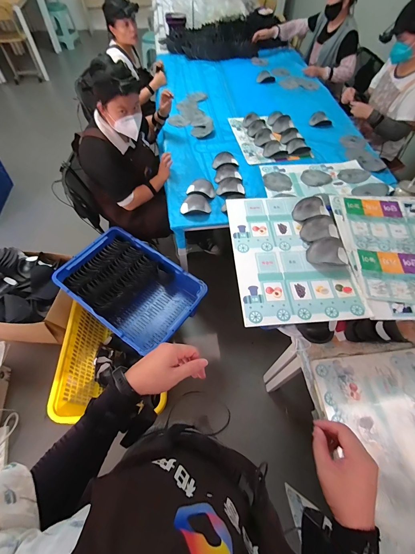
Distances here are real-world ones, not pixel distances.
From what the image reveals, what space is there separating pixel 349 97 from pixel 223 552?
2.30 meters

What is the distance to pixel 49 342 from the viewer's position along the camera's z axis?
1.56m

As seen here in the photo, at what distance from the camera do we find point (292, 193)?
1.33 m

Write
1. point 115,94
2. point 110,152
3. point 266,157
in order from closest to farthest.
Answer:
point 115,94 → point 110,152 → point 266,157

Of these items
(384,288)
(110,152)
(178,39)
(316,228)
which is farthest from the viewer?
(178,39)

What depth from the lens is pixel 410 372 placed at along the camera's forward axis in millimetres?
886

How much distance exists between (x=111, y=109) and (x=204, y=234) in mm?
893

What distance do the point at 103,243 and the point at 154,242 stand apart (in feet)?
1.18

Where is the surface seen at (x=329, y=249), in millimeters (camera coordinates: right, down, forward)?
(422, -94, 917)

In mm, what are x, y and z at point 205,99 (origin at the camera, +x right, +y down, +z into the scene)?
(-13, -1256, 1873)

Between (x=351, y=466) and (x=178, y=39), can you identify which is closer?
(x=351, y=466)

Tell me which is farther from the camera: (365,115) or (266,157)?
(365,115)

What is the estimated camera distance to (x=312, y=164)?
4.812 feet

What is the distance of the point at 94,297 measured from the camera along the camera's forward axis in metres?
1.25

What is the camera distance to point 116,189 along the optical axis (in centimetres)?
142.7

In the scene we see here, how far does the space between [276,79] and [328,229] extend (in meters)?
1.69

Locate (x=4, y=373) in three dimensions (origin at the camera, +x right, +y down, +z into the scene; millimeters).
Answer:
(-1187, 562, 1547)

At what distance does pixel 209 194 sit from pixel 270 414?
3.906 ft

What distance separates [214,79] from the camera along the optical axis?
2.04m

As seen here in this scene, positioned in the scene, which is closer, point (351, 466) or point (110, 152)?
point (351, 466)

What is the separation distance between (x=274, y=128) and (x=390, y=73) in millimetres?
842

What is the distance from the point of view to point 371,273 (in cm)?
89.2

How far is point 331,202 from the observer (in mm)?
1079
